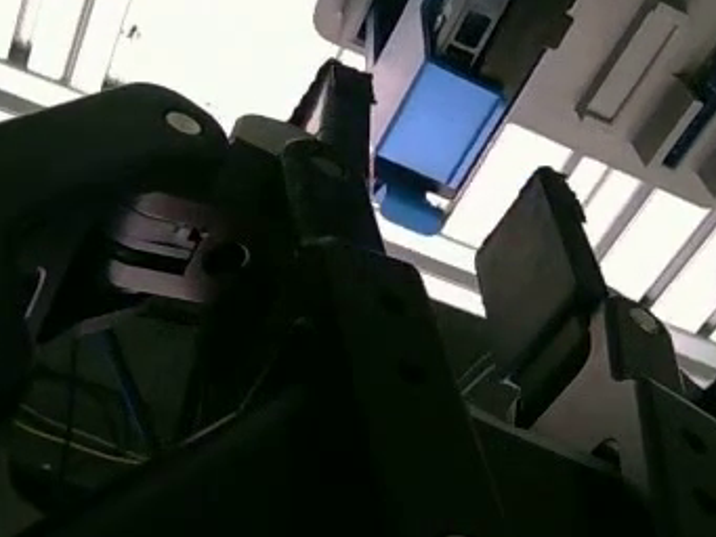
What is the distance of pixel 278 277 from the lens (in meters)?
0.108

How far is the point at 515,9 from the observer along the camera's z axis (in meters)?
0.178

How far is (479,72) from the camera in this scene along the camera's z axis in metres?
0.187

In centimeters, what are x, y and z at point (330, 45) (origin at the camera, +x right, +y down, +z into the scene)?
(-1.1, -9.4, 34.6)

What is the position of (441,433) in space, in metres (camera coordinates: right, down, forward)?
(0.008, 0.015, 0.080)

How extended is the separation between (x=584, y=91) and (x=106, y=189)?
0.941 feet

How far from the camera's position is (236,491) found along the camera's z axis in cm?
7.5

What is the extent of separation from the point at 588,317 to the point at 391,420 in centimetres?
5.9

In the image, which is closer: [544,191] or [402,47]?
[544,191]

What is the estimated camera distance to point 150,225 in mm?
104

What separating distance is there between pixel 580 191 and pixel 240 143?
0.294 m

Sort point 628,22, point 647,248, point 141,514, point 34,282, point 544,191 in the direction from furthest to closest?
1. point 647,248
2. point 628,22
3. point 544,191
4. point 34,282
5. point 141,514

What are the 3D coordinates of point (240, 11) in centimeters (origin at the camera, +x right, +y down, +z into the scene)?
(-4.8, -10.6, 33.8)

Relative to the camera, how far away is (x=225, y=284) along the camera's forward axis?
11.3cm

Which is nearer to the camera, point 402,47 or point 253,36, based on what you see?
point 402,47

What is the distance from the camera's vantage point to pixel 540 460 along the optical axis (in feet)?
0.302

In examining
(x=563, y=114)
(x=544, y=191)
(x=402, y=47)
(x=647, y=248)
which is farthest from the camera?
(x=647, y=248)

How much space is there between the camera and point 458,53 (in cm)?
18.5

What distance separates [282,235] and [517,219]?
2.39 inches

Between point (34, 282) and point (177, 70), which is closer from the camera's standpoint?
point (34, 282)

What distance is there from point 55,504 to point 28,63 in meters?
0.322

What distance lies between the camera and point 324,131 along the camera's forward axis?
0.429ft
